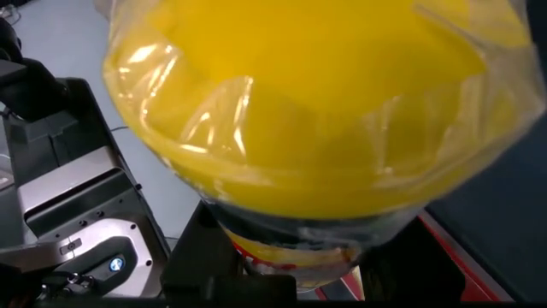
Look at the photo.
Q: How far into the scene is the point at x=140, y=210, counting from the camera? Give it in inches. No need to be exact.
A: 17
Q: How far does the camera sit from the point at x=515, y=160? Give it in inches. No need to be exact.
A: 8
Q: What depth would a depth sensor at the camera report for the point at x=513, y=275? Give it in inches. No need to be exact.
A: 6
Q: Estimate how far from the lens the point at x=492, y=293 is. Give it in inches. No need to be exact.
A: 6
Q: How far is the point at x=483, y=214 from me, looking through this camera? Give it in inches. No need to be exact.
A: 7
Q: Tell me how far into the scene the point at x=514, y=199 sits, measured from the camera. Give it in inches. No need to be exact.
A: 7
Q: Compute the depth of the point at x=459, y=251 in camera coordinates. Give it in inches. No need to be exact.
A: 7
